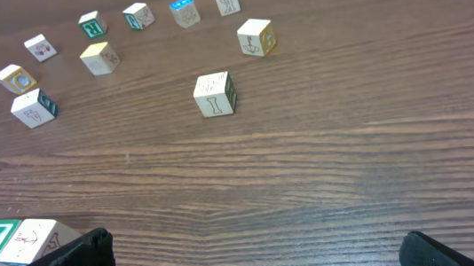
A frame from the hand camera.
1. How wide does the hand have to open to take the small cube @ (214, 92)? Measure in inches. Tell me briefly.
1.5 in
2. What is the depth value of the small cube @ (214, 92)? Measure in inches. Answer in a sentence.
The small cube @ (214, 92) sits about 10.2 in away.
